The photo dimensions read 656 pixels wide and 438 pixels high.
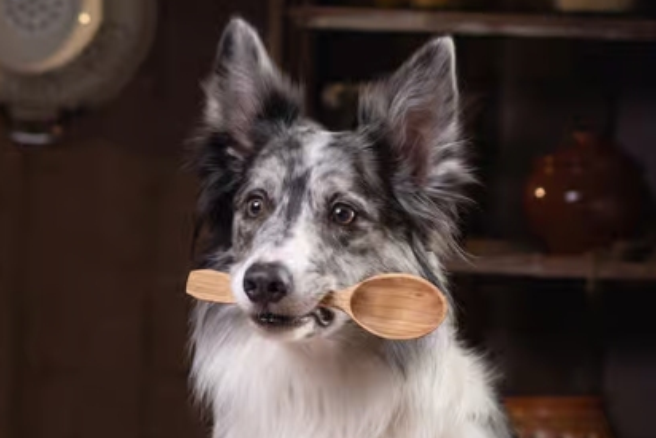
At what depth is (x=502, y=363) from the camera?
408cm

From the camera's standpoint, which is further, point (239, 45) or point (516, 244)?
point (516, 244)

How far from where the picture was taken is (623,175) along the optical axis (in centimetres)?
379

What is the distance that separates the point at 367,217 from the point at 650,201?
63.1 inches

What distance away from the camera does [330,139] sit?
8.28 ft

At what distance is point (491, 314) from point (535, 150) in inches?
14.5

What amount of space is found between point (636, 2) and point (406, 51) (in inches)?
22.3

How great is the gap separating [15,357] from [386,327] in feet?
7.23

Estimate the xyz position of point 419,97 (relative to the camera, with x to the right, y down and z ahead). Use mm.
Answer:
(122, -161, 2525)

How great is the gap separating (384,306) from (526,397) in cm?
159

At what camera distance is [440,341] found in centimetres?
257

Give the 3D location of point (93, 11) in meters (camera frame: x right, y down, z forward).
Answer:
(-0.50, -0.44, 4.08)

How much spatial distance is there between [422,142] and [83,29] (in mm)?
1699

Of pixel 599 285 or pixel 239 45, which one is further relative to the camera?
pixel 599 285

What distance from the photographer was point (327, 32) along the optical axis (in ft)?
13.2

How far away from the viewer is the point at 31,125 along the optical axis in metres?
4.25

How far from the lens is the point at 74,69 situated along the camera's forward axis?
4121mm

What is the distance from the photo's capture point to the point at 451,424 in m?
2.53

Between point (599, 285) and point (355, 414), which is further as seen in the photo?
point (599, 285)

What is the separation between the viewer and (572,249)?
12.4ft

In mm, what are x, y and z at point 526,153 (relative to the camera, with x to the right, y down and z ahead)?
(428, -141, 4074)
